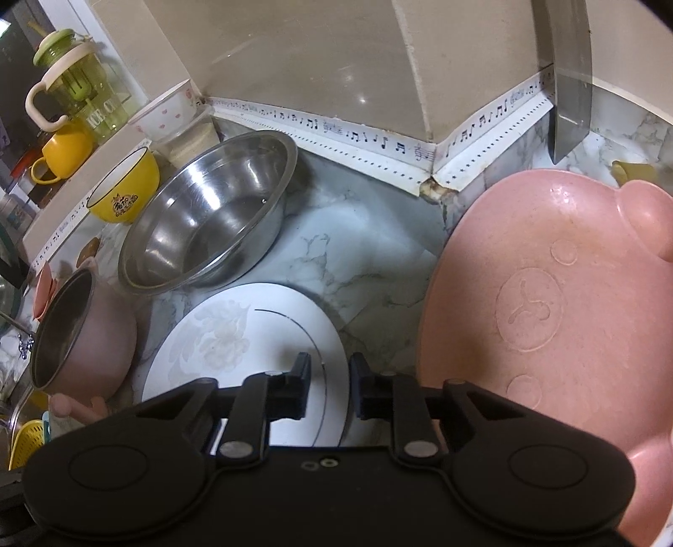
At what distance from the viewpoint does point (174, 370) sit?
19.9 centimetres

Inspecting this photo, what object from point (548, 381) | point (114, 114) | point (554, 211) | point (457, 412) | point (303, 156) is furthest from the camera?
point (114, 114)

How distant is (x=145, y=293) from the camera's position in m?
0.194

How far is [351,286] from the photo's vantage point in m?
0.200

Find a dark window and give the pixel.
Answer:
[17,84]

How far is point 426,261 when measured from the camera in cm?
18.7

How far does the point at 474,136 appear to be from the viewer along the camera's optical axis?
0.494ft

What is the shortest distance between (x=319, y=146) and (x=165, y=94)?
36.1 centimetres

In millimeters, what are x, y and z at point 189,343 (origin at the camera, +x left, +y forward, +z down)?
(101, 208, 42)

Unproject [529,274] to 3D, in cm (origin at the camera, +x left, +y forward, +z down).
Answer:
(-11.4, 15.3, -0.7)

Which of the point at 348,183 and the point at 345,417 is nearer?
the point at 345,417

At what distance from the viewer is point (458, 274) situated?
15.1 centimetres

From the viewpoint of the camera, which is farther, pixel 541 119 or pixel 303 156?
pixel 303 156

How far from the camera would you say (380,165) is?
0.171 meters

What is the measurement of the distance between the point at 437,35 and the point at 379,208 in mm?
120

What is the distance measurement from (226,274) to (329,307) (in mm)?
79

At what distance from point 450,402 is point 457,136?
134 mm

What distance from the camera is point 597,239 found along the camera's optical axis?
142 mm
